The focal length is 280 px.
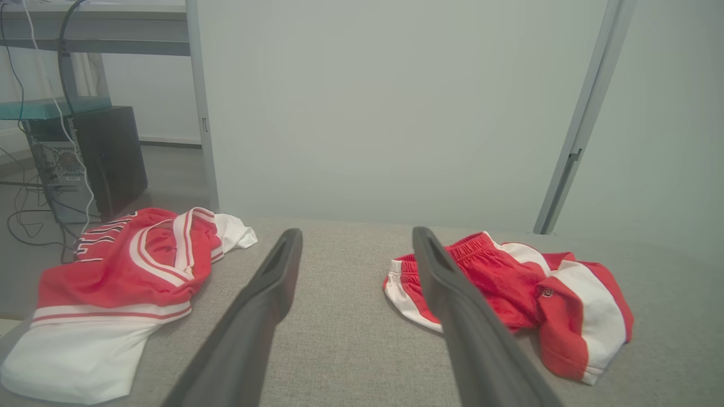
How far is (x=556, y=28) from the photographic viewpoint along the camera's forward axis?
620 mm

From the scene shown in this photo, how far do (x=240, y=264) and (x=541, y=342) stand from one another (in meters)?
0.340

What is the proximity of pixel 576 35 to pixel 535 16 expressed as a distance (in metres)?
0.112

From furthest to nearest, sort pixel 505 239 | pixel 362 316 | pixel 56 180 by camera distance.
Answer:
pixel 56 180 → pixel 505 239 → pixel 362 316

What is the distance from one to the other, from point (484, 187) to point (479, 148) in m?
0.114

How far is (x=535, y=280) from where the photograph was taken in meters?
0.281

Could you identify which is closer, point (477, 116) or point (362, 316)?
point (362, 316)

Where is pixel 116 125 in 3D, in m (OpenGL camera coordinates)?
(-1.120, 0.413, -1.225)

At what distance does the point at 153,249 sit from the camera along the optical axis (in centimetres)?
30.5

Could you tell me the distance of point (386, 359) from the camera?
0.791 ft

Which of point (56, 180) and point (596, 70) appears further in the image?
point (56, 180)

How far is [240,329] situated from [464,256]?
10.99 inches

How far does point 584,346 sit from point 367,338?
0.187 meters

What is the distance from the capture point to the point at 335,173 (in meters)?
0.758

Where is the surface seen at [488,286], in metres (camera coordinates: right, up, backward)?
(0.129, -0.072, -0.286)

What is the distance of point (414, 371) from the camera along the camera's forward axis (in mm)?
233

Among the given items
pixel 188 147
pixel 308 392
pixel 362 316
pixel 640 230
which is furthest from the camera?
pixel 188 147

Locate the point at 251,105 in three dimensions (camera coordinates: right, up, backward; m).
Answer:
(-0.275, 0.274, -0.686)

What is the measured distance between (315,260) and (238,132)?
50.7cm

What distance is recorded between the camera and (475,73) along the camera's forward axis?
0.662m

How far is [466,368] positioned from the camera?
0.063 metres

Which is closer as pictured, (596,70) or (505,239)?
(505,239)

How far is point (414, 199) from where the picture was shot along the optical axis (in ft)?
2.595
